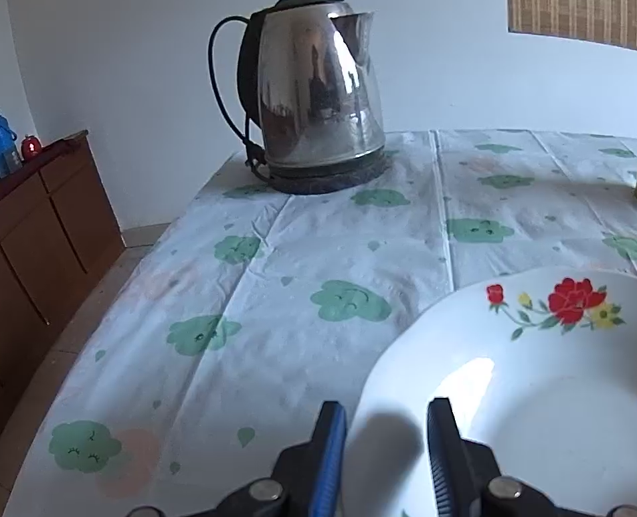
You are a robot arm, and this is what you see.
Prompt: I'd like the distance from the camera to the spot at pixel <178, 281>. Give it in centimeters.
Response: 38.2 cm

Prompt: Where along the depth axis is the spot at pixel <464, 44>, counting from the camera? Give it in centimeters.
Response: 143.2 cm

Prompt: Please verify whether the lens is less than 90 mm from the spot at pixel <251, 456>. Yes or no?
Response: no

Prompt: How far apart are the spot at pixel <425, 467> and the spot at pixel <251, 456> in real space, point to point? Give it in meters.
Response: 0.131 m

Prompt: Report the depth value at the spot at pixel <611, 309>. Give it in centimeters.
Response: 14.1 cm

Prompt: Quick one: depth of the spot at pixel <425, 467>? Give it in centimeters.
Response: 11.2 cm

